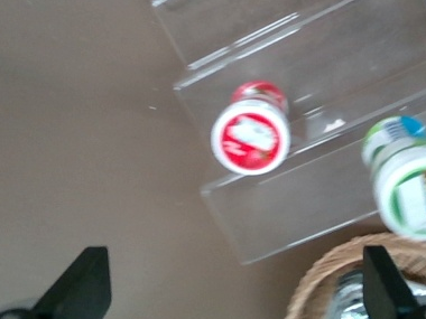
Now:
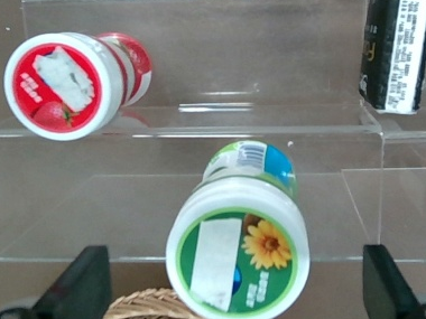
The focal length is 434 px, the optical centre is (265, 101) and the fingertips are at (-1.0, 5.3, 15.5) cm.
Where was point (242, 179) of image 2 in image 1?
[406, 151]
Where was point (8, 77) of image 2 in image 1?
[216, 148]
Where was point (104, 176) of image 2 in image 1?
[295, 182]
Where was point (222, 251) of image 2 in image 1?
[416, 198]
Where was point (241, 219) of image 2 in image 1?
[419, 175]
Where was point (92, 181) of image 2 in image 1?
[289, 189]
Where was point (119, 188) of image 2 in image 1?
[307, 186]
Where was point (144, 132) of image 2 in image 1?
[308, 144]
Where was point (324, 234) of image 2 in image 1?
out of view
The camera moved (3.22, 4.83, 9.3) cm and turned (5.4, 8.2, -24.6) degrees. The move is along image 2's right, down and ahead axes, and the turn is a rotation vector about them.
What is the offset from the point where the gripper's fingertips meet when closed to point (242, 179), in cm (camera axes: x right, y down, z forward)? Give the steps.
Same point in image 1: (406, 151)
Lens distortion: small
Corrected for the turn = (406, 151) rotated by (-5.4, -8.2, 24.6) degrees = (303, 231)
Shift in x = 303 - 242 = 61 px
Pixels from centre = 303 - 265 = 38 px
Depth = (focal length * move right - pixels from centre * move ahead) / shift = (434 * 3.22 - 38 * 9.3) / 61 = (1397.48 - 353.4) / 61 = 1044.08 / 61 = 17.1 cm
Right of the camera = (x - centre x) * depth / focal length = (242 - 265) * 17.1 / 434 = -0.9 cm
Down from the camera = (y - centre y) * depth / focal length = (179 - 101) * 17.1 / 434 = 3.1 cm
From the fingertips = (right, down, depth) - fingertips = (-0.9, 3.1, 17.1) - (-1.0, 5.3, 15.5) = (0.1, -2.2, 1.6) cm
Would closing now pinch that exact spot? no
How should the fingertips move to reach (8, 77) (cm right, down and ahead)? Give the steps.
Same point in image 1: (216, 148)
Lens distortion: small
Corrected for the turn = (216, 148) rotated by (-5.4, -8.2, 24.6) degrees = (128, 151)
Shift in x = 128 - 8 = 120 px
Pixels from centre = 128 - 265 = -137 px
Depth = (focal length * move right - pixels from centre * move ahead) / shift = (434 * 3.22 - (-137) * 9.3) / 120 = (1397.48 - (-1274.1)) / 120 = 2671.58 / 120 = 22.3 cm
Right of the camera ≈ -13.4 cm
Down from the camera ≈ -1.2 cm
From the fingertips = (right, down, depth) - fingertips = (-13.4, -1.2, 22.3) - (-1.0, 5.3, 15.5) = (-12.4, -6.5, 6.8) cm
Would closing now pinch that exact spot? no
